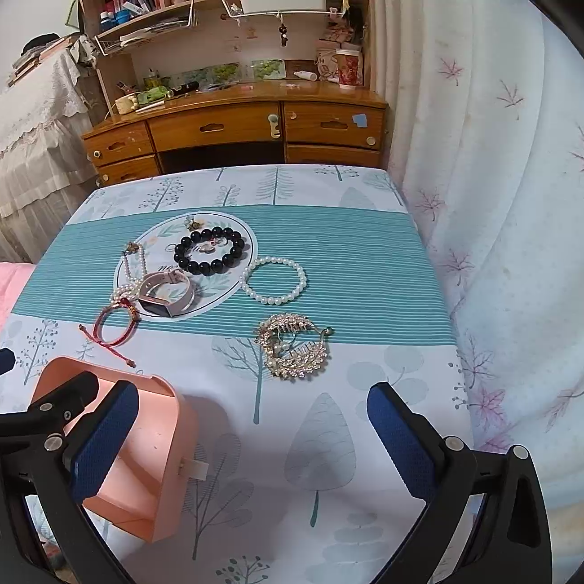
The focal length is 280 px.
[INFO] the gold leaf-shaped hair comb breadth (centimeters): 7.5
[INFO] estimated depth of the gold leaf-shaped hair comb (centimeters): 27.0
